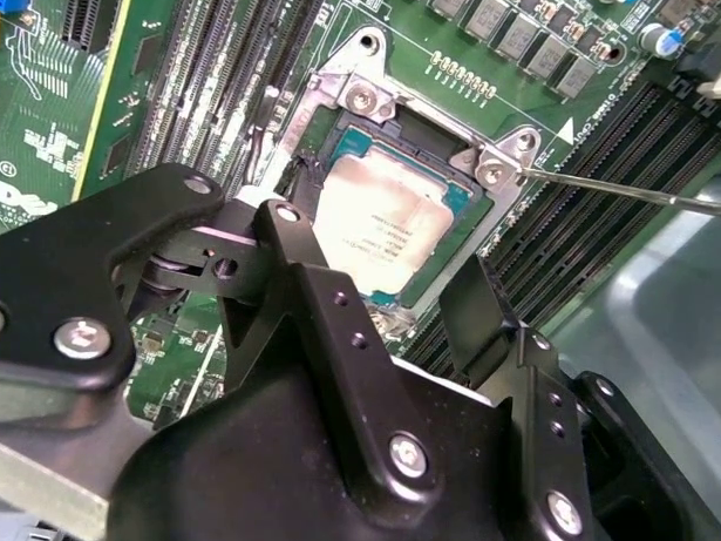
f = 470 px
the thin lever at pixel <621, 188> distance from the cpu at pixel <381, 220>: 6.8 centimeters
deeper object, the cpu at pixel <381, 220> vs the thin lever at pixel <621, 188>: the cpu
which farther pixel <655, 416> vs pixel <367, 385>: pixel <655, 416>
